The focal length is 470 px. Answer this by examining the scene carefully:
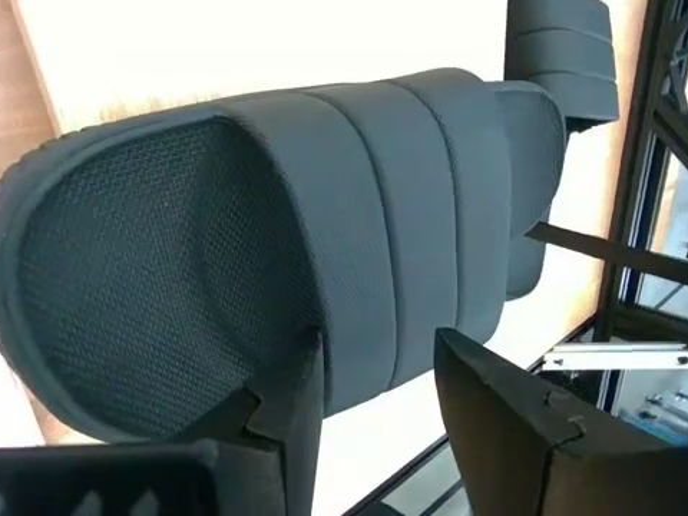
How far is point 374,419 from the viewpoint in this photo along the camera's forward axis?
1.022ft

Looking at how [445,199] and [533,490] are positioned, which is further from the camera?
[445,199]

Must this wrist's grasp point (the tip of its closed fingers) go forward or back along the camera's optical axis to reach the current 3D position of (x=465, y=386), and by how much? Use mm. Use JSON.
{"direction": "back", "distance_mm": 24}

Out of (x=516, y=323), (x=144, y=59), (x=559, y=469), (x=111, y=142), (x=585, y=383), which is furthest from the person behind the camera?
(x=585, y=383)

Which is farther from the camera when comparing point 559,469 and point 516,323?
point 516,323

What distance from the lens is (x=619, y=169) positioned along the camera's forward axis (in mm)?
464

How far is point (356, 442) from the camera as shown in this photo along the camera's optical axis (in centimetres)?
30.4

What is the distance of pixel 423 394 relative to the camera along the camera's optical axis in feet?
1.122

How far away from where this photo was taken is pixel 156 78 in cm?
13.3

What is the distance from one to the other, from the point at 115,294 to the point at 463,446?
0.269 ft

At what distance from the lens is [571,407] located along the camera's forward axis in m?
0.067

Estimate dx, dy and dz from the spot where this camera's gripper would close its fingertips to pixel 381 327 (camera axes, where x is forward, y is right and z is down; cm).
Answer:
(2.3, 0.2, -0.1)

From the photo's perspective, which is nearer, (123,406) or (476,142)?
(123,406)

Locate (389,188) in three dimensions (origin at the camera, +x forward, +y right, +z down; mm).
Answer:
(123, 12, -18)

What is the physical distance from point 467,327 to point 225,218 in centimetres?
8.8

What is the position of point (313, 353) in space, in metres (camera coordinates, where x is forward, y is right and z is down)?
(0.090, -0.006, 0.019)

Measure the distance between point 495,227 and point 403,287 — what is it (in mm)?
40

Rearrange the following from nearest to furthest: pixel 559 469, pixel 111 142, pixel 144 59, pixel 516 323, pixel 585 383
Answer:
pixel 559 469 → pixel 111 142 → pixel 144 59 → pixel 516 323 → pixel 585 383

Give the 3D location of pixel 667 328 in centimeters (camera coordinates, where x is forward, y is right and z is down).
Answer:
(49.4, 34.5, 7.6)

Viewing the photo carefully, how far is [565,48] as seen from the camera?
0.247m

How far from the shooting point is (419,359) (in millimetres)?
145

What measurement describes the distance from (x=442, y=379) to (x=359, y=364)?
0.036 m

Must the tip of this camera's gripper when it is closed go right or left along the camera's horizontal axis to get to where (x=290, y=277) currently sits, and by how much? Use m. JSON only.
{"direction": "left", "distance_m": 0.023}

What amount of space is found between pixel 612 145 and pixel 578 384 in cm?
30.1

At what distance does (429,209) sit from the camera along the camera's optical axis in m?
0.132

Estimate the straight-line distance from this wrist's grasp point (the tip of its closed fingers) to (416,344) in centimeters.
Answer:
3.7

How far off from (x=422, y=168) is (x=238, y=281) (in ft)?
0.193
